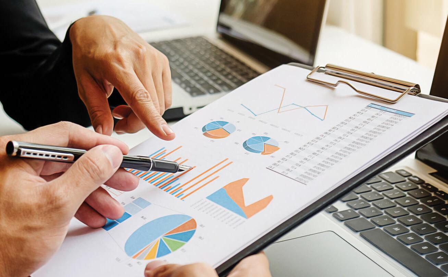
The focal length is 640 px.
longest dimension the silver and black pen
approximately 14cm
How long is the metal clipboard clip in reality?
approximately 10cm
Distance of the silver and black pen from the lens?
approximately 51cm
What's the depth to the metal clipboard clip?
approximately 58cm
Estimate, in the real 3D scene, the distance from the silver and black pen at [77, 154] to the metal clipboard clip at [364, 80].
approximately 26cm
